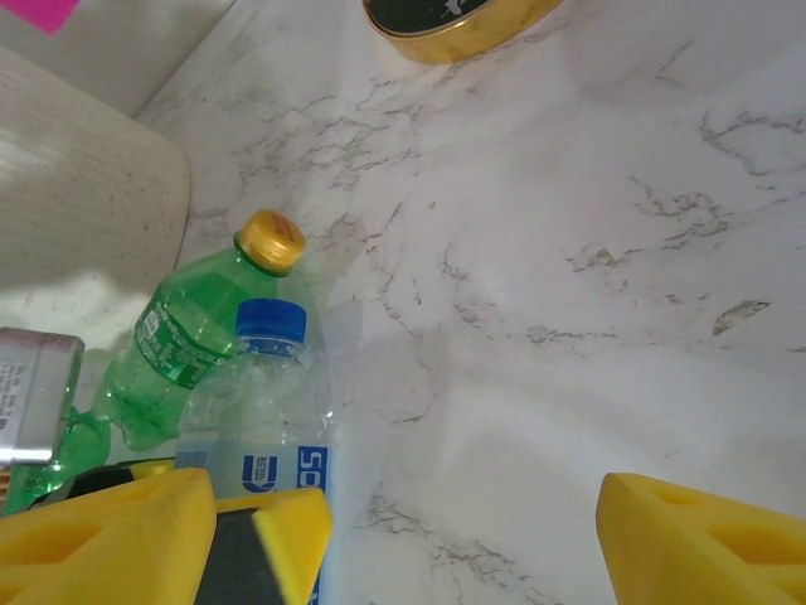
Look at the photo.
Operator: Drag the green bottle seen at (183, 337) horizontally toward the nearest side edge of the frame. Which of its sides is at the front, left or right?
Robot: left
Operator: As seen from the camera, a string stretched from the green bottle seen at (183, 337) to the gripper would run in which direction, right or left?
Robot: right
